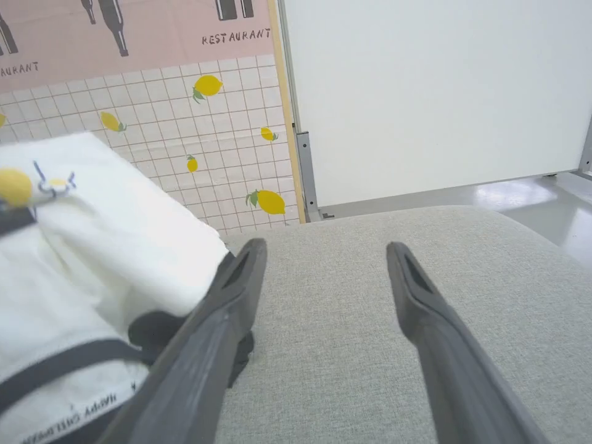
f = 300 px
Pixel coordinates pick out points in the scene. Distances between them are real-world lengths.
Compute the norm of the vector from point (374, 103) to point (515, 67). 491 mm
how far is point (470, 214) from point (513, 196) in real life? 960 mm
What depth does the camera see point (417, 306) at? 79 mm
